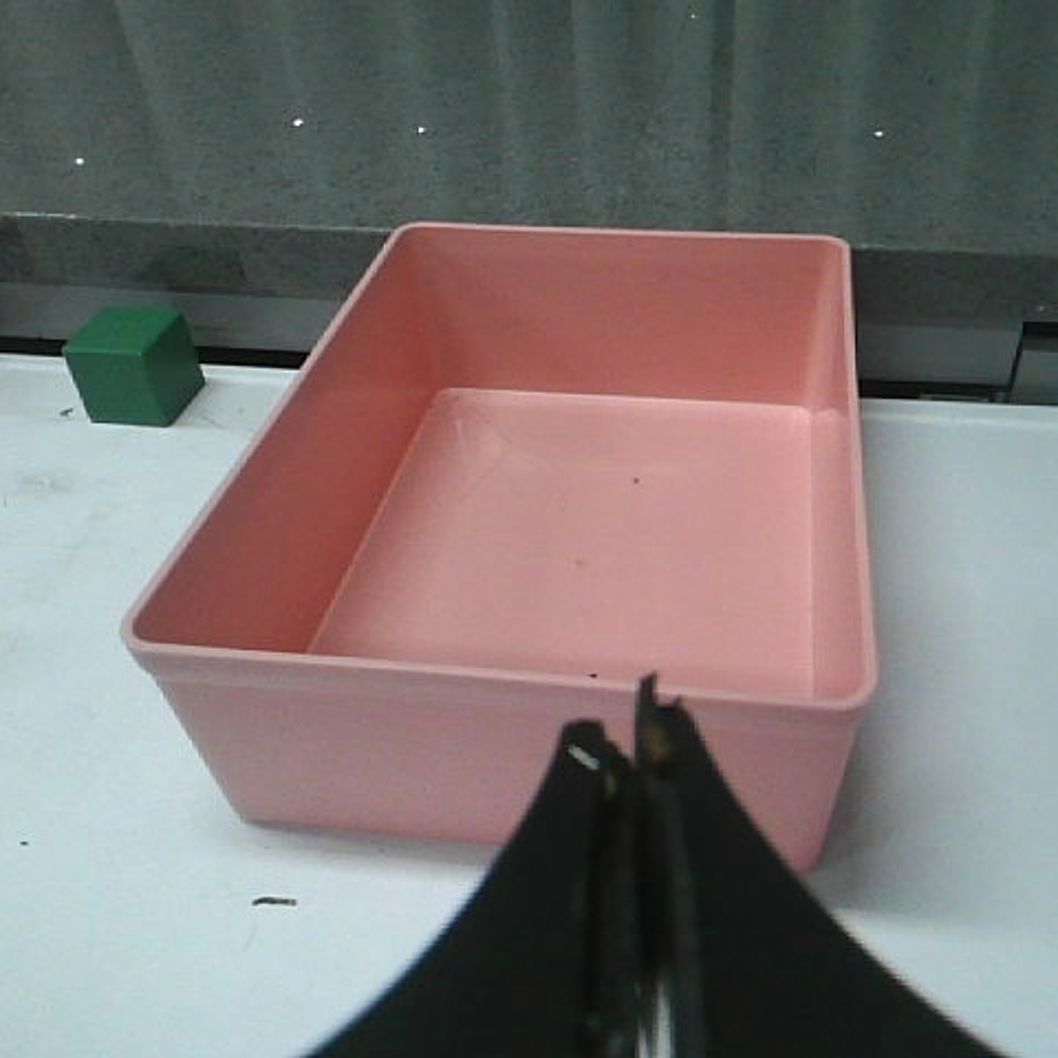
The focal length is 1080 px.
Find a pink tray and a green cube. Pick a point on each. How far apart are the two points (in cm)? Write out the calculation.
Pink tray: pixel (556, 472), depth ≈ 57.2 cm
Green cube: pixel (135, 364), depth ≈ 59.4 cm
Difference across the image ≈ 23.7 cm
Depth difference = 59.4 - 57.2 = 2.2 cm
Straight-line distance = √(difference across the image² + depth difference²) = √(23.7² + 2.2²) = 23.8 cm
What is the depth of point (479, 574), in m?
0.512
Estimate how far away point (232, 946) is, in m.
0.377
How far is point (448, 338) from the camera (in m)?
0.615
